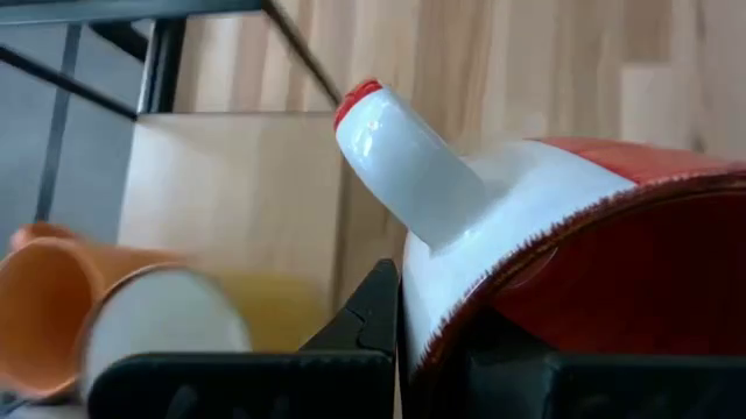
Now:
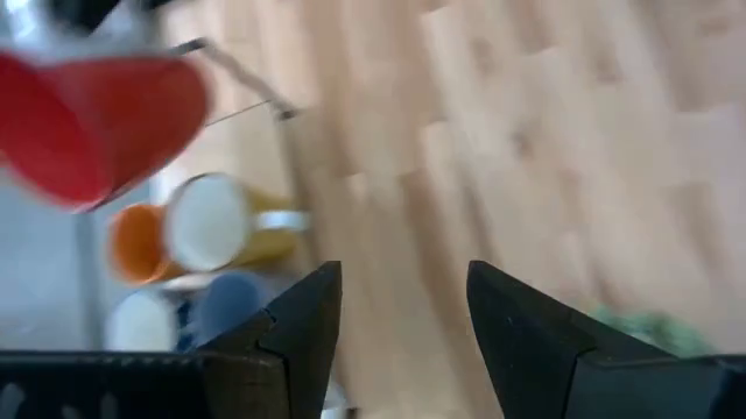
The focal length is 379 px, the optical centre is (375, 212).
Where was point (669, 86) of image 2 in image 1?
out of view
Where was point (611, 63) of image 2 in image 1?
out of view
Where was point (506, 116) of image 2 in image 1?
hidden
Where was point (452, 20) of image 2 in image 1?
[668, 94]
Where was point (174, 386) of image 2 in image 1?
on the gripper
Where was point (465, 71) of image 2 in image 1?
hidden
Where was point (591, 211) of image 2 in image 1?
out of view
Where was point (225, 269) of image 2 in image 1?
out of view
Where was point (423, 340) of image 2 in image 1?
out of view
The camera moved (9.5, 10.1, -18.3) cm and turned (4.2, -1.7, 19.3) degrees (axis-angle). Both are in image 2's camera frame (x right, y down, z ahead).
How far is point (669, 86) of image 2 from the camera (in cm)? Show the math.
Match in image 1: out of view, so can't triangulate
Depth ≈ 39.2 cm
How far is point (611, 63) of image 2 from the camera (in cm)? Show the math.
Match in image 1: out of view, so can't triangulate
Depth ≈ 41.0 cm
